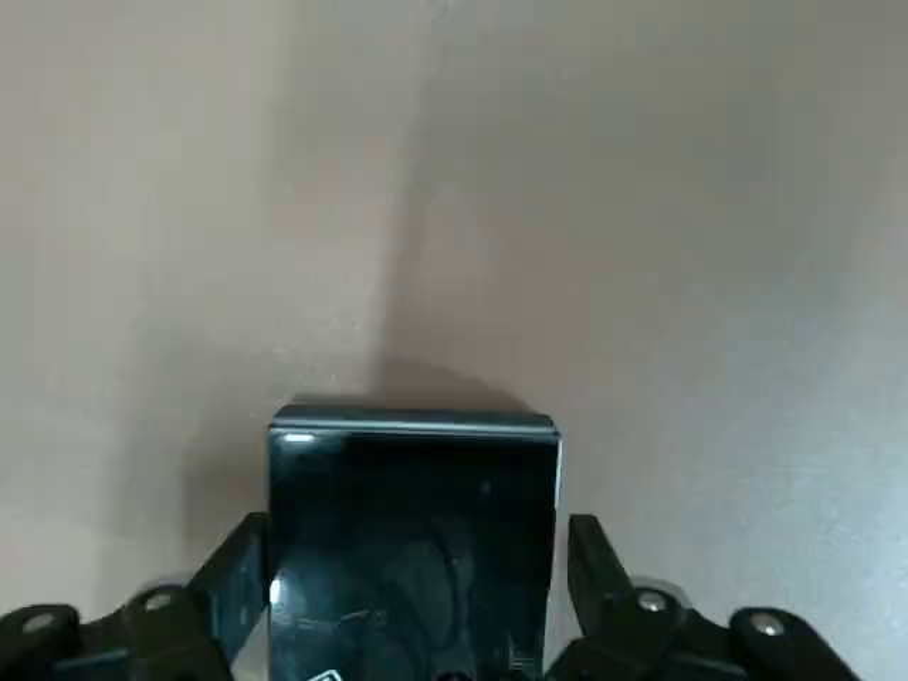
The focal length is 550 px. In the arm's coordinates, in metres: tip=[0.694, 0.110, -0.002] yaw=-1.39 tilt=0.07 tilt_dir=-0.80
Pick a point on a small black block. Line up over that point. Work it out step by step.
Small black block: at (410, 548)
Spot straight below the gripper: (427, 526)
Error right in the image ≈ -0.003 m
Error up in the image ≈ 0.004 m
Image right, in the arm's axes = (cos(yaw), sin(yaw)) = (cos(-1.39), sin(-1.39)) = (0.180, -0.984)
Image up, in the arm's axes = (-sin(yaw), cos(yaw)) = (0.984, 0.180)
Move = error right × image right + error up × image up = -0.003 × (0.180, -0.984) + 0.004 × (0.984, 0.180) = (0.003, 0.004) m
Goal = tip + move = (0.694, 0.110) + (0.003, 0.004) = (0.697, 0.114) m
Distance to move = √(0.003² + 0.004²) = 0.005 m
Already lined up (within 0.02 m)? 0.005 < 0.02, so yes
